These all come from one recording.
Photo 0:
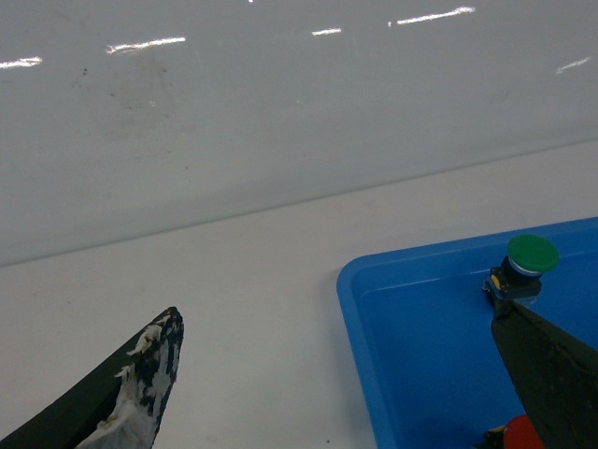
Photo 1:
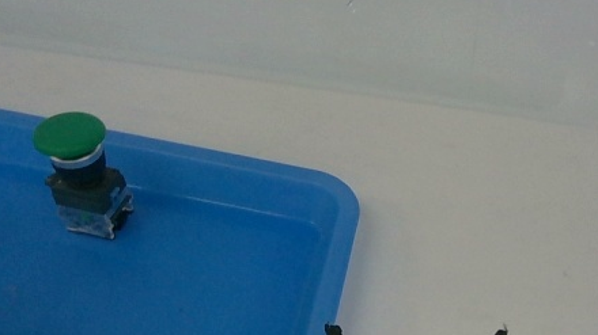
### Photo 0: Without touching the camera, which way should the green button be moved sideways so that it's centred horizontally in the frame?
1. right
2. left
2

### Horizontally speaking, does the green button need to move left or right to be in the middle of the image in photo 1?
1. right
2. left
1

